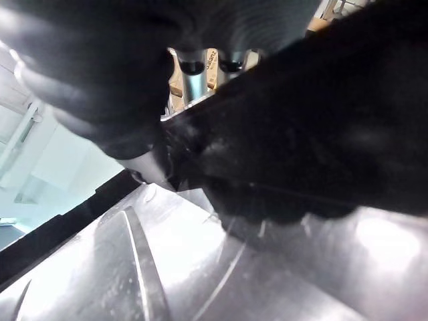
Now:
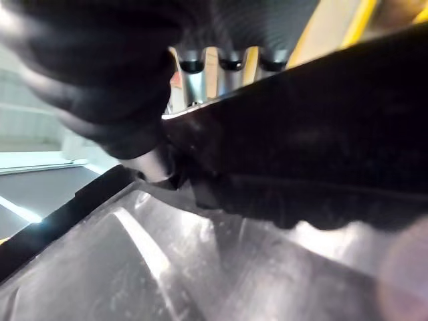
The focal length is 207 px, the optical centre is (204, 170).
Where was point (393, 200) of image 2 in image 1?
on the gripper
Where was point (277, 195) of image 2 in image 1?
on the gripper
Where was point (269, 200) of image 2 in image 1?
on the gripper
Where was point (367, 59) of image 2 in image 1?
on the gripper
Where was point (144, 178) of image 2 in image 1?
on the gripper
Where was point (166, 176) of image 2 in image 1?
on the gripper
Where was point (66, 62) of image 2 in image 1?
on the gripper
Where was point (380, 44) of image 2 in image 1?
on the gripper
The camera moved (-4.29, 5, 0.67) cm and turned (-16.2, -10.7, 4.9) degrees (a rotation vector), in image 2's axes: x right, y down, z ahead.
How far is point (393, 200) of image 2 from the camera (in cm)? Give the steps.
In image 1: it moves with the camera, so can't triangulate
Depth ≈ 6.3 cm
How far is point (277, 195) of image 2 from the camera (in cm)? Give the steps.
In image 1: it moves with the camera, so can't triangulate
Depth ≈ 9.1 cm
